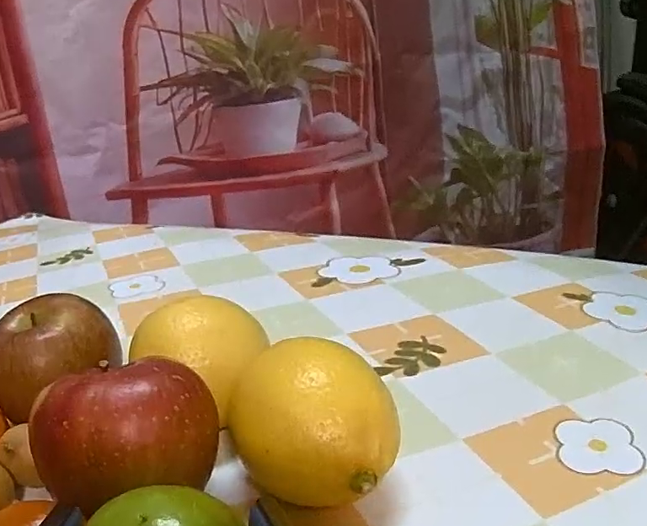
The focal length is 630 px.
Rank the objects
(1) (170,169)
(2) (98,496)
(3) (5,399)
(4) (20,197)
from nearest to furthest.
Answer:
(2) (98,496)
(3) (5,399)
(4) (20,197)
(1) (170,169)

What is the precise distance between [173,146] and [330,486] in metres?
0.817

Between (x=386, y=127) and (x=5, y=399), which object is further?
(x=386, y=127)

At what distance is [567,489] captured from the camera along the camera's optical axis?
0.682 ft

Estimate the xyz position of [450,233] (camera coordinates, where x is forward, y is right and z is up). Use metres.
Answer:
(1.145, 0.235, 0.059)

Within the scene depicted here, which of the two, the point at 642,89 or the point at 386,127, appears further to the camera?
the point at 642,89

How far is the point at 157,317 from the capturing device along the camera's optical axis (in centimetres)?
24.9

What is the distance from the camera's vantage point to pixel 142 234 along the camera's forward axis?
0.554 metres

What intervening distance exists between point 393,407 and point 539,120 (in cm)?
106.8

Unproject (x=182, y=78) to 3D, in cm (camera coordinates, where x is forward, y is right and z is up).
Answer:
(90.5, -19.9, 28.1)

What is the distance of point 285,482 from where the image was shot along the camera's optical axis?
0.191 metres

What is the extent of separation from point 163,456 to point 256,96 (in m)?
0.842

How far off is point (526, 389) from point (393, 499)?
9.7 centimetres

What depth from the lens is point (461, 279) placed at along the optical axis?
40.4 centimetres

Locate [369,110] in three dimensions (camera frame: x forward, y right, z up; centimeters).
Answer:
(102.5, 8.3, 25.1)

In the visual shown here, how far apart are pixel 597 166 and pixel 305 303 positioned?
3.423ft

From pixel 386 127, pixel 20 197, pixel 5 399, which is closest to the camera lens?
pixel 5 399

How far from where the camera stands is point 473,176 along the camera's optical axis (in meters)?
1.128

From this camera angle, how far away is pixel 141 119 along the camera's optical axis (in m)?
0.900

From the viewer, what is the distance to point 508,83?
3.607ft

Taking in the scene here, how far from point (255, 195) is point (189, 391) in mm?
826

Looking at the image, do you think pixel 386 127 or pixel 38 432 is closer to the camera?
pixel 38 432

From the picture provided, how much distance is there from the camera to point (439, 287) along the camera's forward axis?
1.288ft
